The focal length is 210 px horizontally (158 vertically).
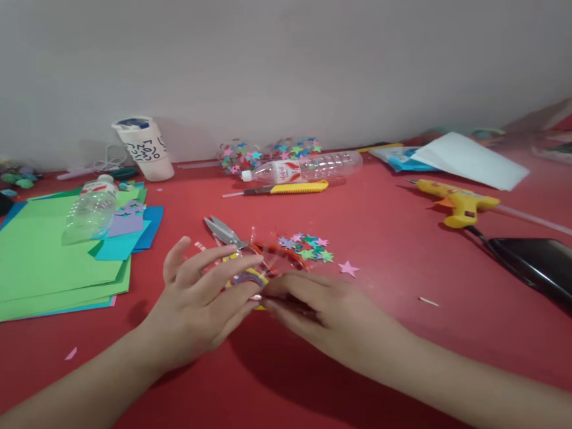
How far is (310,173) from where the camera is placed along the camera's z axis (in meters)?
0.496

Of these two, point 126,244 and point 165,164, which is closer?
point 126,244

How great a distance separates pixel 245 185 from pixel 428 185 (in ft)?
1.066

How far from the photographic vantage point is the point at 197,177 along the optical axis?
0.480 metres

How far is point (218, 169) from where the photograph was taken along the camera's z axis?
51.1 centimetres

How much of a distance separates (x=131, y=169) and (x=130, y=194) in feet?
0.450

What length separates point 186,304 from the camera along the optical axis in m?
0.152

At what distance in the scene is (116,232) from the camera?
305 mm

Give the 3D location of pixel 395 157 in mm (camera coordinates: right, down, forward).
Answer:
(234, -172, 570)

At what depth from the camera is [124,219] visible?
12.99 inches

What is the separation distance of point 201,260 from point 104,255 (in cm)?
24.2

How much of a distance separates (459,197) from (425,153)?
16.8 centimetres

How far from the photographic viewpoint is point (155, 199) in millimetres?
394

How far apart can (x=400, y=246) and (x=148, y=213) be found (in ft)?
1.378

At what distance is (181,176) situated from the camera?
48.1 cm

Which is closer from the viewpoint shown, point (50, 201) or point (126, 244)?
point (126, 244)

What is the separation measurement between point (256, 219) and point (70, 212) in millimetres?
328

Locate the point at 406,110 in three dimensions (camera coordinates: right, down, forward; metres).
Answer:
(0.870, -1.049, 1.930)

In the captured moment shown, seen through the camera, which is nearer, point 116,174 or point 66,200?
point 66,200

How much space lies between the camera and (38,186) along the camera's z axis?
386 millimetres

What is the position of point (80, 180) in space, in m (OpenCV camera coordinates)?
(-0.543, -0.123, 0.427)
